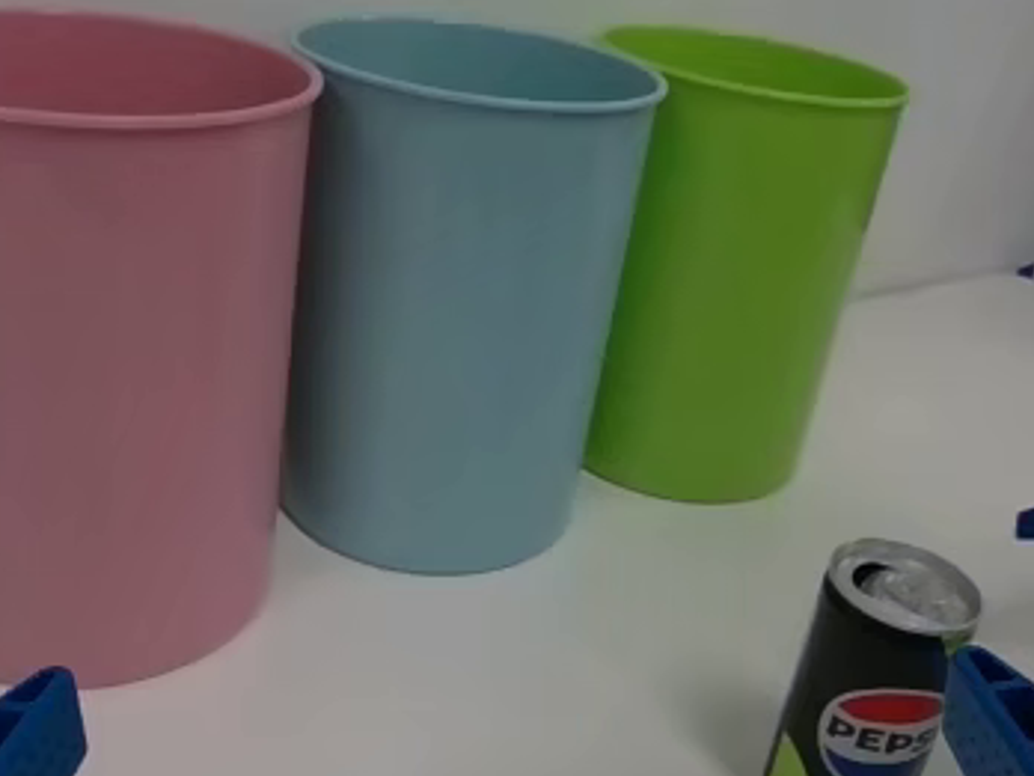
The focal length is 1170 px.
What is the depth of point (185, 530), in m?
0.42
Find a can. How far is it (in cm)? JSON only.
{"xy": [869, 691], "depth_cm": 38.0}
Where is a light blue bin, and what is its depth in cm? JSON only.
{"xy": [462, 248], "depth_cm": 46.6}
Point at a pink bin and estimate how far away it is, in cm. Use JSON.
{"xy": [81, 292], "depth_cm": 37.1}
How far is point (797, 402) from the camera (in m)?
0.62
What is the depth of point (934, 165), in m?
0.92
